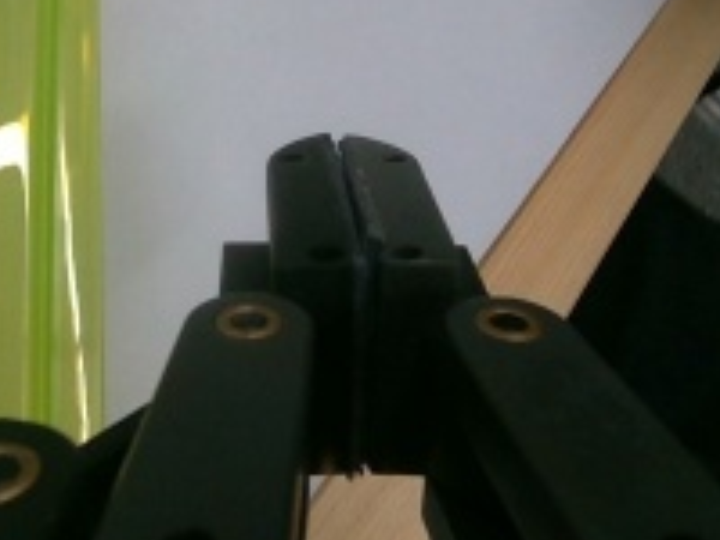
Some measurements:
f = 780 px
Depth reading at point (268,383)? Roughly is fine. Tell me briefly. Estimated at 69 mm.
Point (246,55) or point (552,426), which one's closer? Answer in a sentence. Point (552,426) is in front.
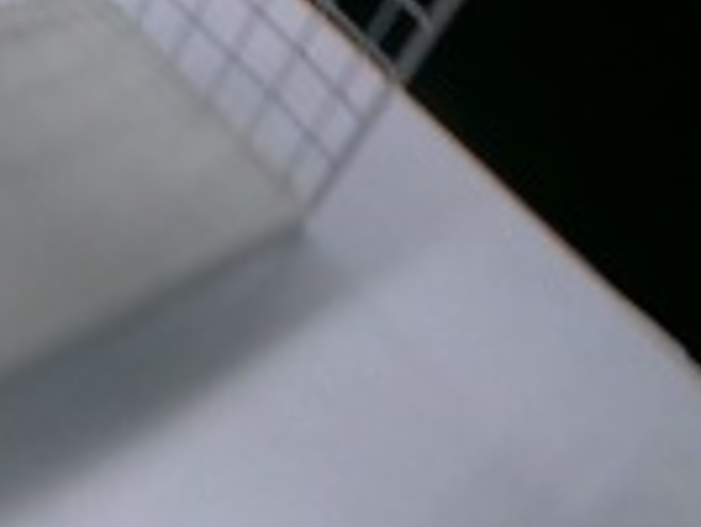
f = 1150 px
Depth reading at point (97,108)? Roughly is fine. Tell me briefly. Estimated at 487 mm.
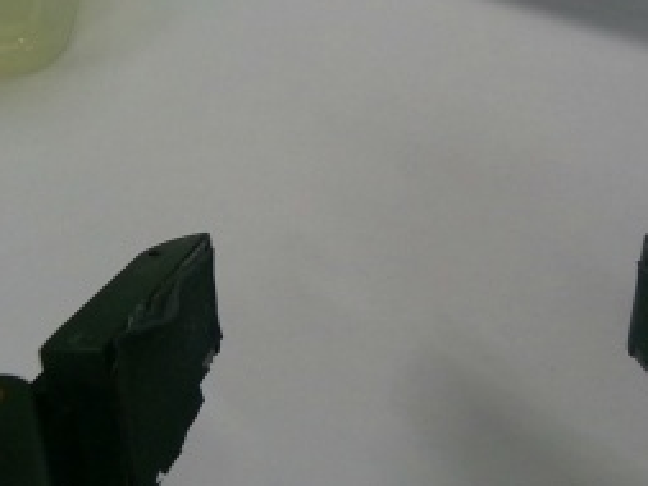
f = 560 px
Depth reading at point (367,208)? Roughly is fine. Tell me briefly. Estimated at 180 mm.
